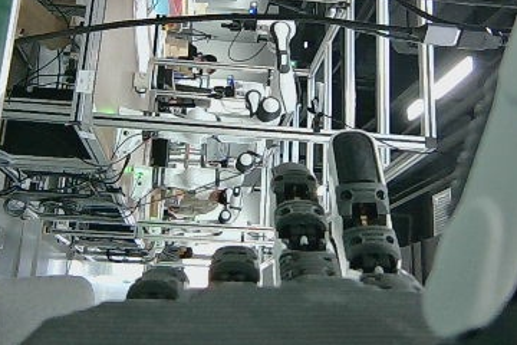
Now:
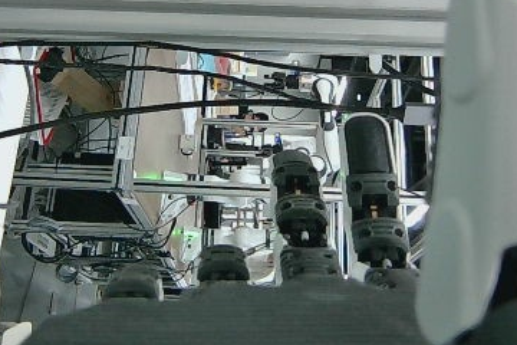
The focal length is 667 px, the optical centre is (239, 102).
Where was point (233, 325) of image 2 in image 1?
on the gripper
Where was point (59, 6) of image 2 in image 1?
out of view
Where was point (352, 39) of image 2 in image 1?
out of view
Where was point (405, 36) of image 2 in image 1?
out of view
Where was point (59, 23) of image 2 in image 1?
out of view
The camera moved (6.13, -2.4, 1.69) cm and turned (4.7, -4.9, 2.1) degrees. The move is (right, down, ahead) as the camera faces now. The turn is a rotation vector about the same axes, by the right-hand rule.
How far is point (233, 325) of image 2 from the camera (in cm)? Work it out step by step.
Match in image 1: it moves with the camera, so can't triangulate
Depth ≈ 9.4 cm
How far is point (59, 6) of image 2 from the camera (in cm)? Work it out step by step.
Match in image 1: out of view, so can't triangulate
Depth ≈ 44.8 cm
